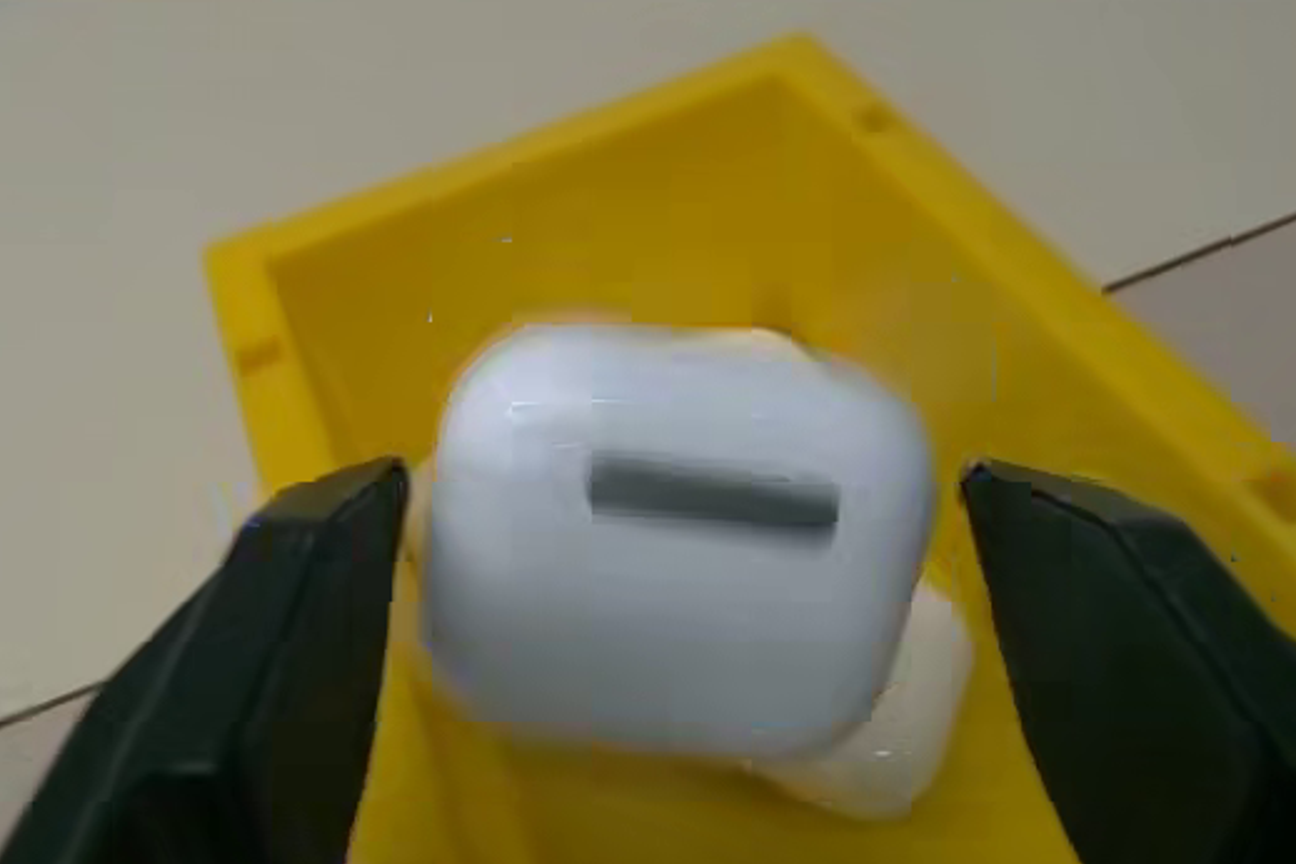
Question: For a two-finger grasp, how wide is the shut white case at 667,558 in m? A rough figure will do.
Answer: The width of the shut white case at 667,558 is 0.05 meters.

Question: Camera-to-shut white case at 667,558 range in m? A rough figure will do.
Answer: The distance between the camera and the shut white case at 667,558 comes out to 0.09 meters.

